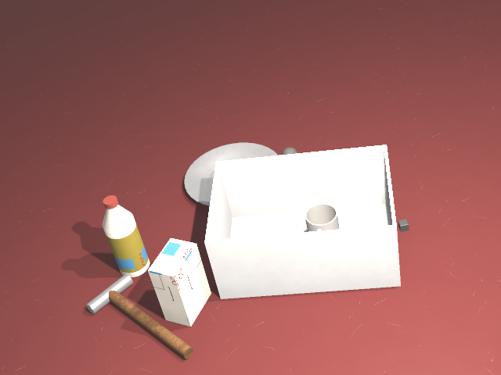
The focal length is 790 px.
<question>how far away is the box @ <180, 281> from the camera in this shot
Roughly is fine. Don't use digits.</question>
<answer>Five feet</answer>
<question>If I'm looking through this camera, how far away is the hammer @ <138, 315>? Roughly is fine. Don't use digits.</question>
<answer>Five feet</answer>
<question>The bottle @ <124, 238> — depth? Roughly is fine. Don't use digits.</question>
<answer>Six feet</answer>
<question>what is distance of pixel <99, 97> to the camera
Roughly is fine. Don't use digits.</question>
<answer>Eight feet</answer>
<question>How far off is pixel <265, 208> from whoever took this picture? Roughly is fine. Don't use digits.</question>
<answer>Six feet</answer>
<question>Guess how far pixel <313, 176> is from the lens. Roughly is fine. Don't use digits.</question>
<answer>Six feet</answer>
